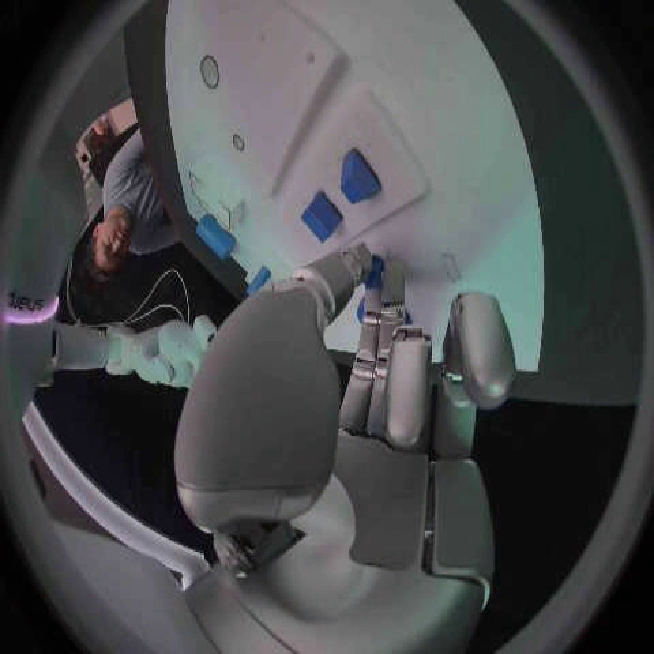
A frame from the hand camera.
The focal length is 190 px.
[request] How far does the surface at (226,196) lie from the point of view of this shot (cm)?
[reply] 16.8 centimetres
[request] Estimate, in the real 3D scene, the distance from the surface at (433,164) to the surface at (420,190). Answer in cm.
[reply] 1.3 centimetres
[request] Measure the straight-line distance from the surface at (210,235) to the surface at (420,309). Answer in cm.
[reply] 27.9 centimetres
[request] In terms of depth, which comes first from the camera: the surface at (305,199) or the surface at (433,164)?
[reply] the surface at (433,164)
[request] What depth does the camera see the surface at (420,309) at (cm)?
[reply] 15.1 centimetres
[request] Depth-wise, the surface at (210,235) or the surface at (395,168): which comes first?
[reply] the surface at (395,168)
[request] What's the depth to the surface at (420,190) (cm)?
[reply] 7.7 centimetres
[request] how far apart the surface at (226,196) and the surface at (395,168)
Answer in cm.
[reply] 18.1 centimetres
